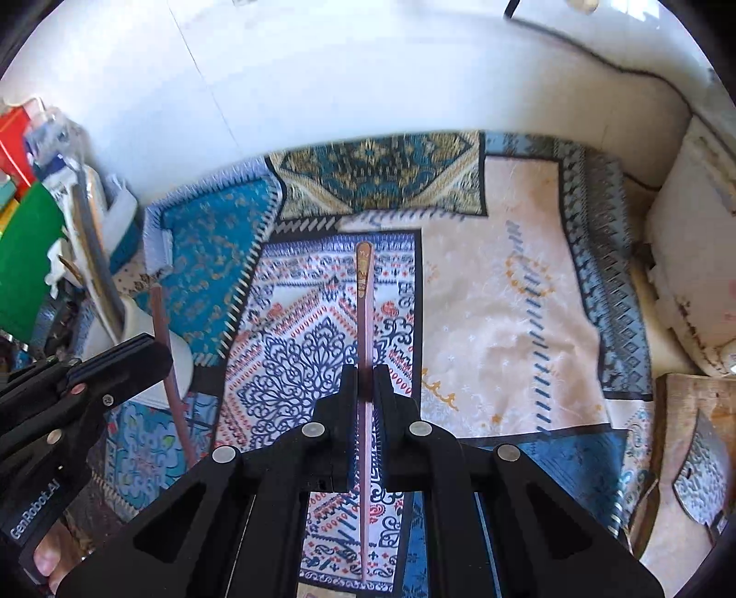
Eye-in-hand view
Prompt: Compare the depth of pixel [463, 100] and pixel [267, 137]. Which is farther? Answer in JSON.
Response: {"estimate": "pixel [267, 137]"}

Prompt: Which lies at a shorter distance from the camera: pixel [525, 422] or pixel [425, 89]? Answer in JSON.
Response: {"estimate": "pixel [525, 422]"}

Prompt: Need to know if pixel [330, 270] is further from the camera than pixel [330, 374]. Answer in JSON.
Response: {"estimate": true}

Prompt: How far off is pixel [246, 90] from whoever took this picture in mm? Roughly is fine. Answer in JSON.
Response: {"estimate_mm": 223}

